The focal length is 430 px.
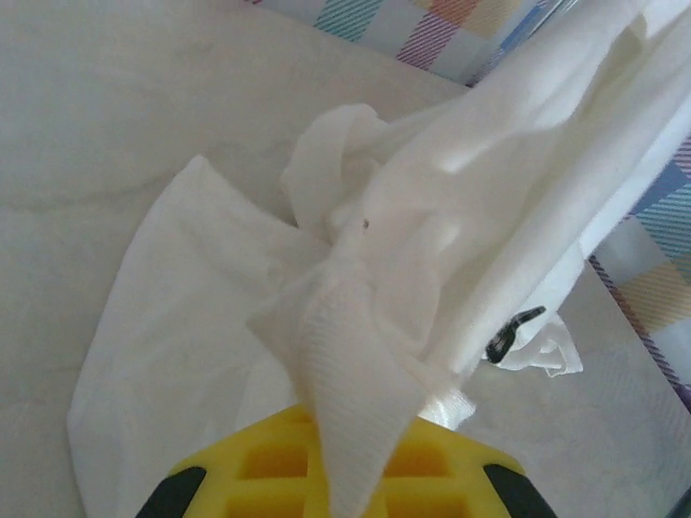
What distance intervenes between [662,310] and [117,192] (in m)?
0.781

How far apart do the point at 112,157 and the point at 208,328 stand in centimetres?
14.9

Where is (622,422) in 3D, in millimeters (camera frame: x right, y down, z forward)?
(322, 184, 477)

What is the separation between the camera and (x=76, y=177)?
0.920 feet

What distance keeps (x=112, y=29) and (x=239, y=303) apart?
287 mm

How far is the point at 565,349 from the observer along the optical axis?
1.420ft

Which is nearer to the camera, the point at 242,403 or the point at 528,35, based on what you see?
the point at 242,403

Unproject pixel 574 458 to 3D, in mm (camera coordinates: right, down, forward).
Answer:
(224, 188, 399)

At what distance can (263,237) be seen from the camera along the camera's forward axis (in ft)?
1.075

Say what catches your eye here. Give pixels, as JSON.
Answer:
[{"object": "t-shirt", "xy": [432, 237]}]

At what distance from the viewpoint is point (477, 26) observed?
743 mm

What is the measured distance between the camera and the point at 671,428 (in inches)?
20.91

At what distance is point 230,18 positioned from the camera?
1.615ft

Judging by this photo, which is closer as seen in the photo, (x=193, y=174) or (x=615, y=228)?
(x=193, y=174)

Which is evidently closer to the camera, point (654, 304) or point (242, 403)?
point (242, 403)

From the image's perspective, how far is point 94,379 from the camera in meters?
0.221

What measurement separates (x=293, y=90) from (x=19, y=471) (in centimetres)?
42.0

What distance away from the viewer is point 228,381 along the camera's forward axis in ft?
0.833
